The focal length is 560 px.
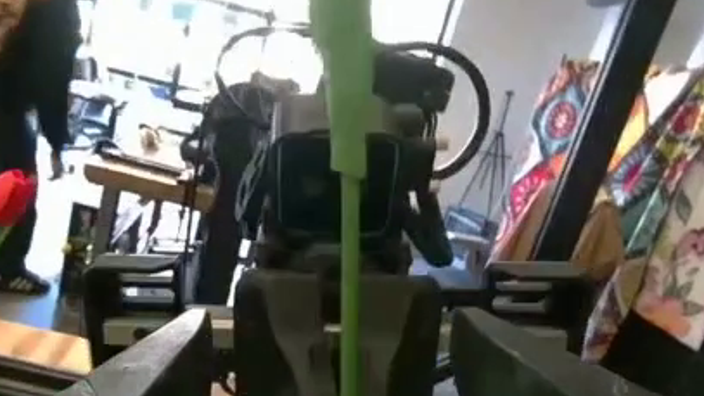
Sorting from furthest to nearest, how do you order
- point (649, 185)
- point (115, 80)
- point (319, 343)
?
point (115, 80) → point (649, 185) → point (319, 343)

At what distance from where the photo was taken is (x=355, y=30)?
0.375 ft

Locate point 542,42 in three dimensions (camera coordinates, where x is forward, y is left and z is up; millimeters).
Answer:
(4544, -1417, 1171)

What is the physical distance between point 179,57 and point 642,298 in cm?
338.4

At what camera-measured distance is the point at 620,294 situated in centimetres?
272.9

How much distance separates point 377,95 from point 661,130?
289.8cm

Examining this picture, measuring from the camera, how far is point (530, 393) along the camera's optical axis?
8.0cm

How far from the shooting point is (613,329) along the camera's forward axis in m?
2.745

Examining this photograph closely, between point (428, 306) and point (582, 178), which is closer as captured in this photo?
point (428, 306)

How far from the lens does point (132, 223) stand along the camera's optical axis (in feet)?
8.993

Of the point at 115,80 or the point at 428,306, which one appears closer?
the point at 428,306

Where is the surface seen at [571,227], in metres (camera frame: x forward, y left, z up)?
(0.631, -0.232, -0.033)

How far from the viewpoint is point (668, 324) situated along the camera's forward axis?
8.232 ft

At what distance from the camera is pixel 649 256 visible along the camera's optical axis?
269.3 centimetres

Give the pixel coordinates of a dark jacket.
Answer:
(26, 78)

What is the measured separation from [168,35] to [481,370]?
4462 millimetres

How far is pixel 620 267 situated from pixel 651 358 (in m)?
0.423

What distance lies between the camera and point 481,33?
4.610 m
